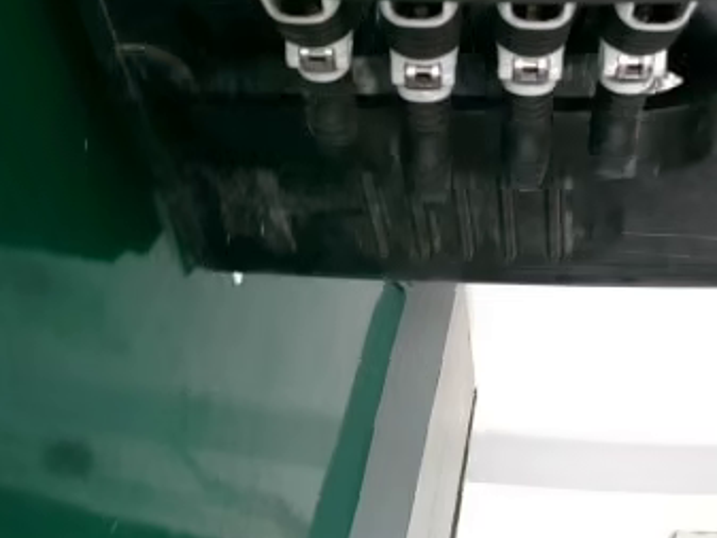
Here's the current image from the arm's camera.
[request] Estimate the extra distance from the camera to point (518, 432) compared with point (324, 383).
A: 27 cm
B: 56 cm
[reply] B: 56 cm
[request] Now find how far point (190, 251) is from point (324, 383).
A: 28 cm
B: 58 cm
C: 120 cm
[reply] A: 28 cm
[request] In terms of distance from the camera, does point (281, 471) exceed point (190, 251)?
A: Yes
B: No
[reply] A: Yes
[request] Does point (392, 496) or point (118, 158) sit farther from the camera?
A: point (392, 496)
B: point (118, 158)
[reply] A: point (392, 496)
[request] What is the distance between the camera and point (24, 94)?
A: 17 cm
B: 24 cm
C: 51 cm
D: 35 cm
[reply] B: 24 cm
[request] Measure how far point (281, 471) and point (118, 158) are from each other.
A: 26 cm
B: 47 cm
[reply] A: 26 cm
[request] Not the pixel distance, the real one: how far is point (518, 432) from point (392, 496)?
A: 97 cm
B: 49 cm
C: 25 cm
[reply] B: 49 cm
